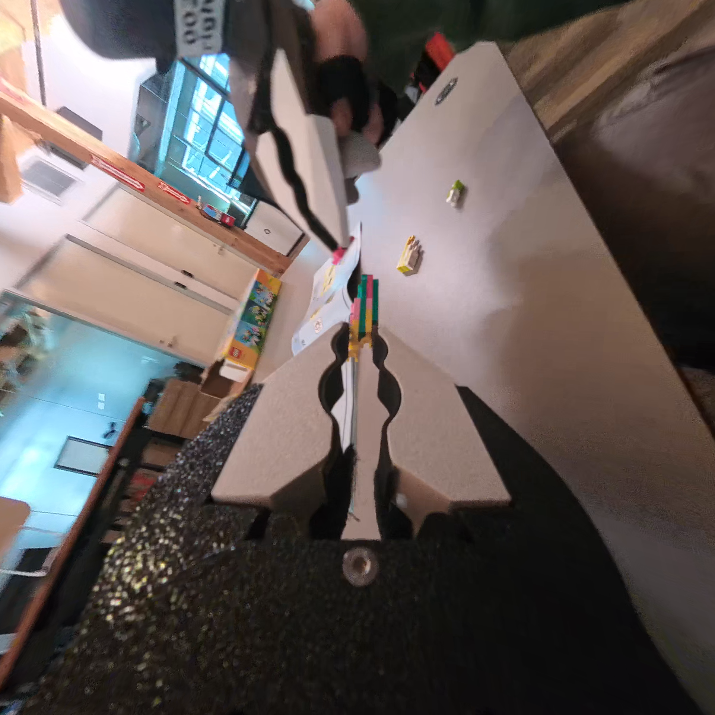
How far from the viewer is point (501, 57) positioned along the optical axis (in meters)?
0.301

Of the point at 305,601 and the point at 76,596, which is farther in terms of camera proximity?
the point at 76,596

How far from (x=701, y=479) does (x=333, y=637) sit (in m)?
0.116

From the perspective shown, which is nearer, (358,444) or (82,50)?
(358,444)

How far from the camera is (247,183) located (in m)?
1.981

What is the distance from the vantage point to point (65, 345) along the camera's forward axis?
3.268 metres

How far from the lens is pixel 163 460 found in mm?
3467

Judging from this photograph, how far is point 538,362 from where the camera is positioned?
0.144 meters

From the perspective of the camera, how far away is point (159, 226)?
14.371 feet

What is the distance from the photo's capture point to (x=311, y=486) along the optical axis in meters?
0.069

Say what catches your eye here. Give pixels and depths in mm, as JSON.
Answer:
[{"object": "pink plate", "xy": [339, 253], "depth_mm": 179}]

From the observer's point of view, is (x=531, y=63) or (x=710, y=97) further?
(x=531, y=63)

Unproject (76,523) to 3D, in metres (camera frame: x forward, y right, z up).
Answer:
(1.267, -1.188, -0.701)

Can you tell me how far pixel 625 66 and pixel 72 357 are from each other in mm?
4707

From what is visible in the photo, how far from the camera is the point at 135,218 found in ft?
13.802

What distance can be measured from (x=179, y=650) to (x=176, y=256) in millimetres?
5302

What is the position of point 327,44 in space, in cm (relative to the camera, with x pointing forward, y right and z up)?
(17.2, -1.7, 17.9)

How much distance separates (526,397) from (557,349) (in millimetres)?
26
